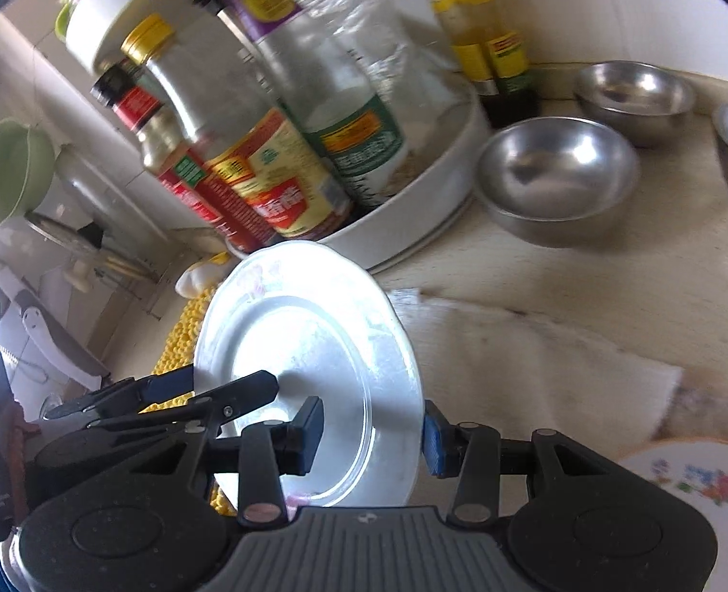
how far away is the surface at column 536, row 502 from the camera in this shot
Give it in inches.

It's 2.1 inches away.

Judging by depth only, is the surface at column 505, row 32 nearer to the viewer than the white towel at column 533, row 355? Reply YES or NO.

NO

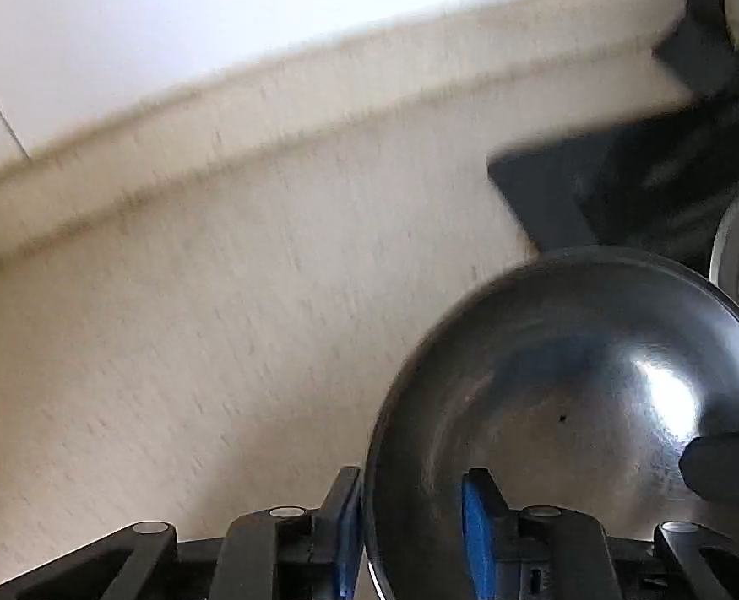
how far away is the surface at column 284, row 410 from the camera in this shot
Give it in inches.

It's 9.2 inches away.

Judging by depth only, is the speckled beige bench at column 152, row 308 nearer to the viewer than the steel bowl at column 578, row 392? Reply YES or NO.

NO

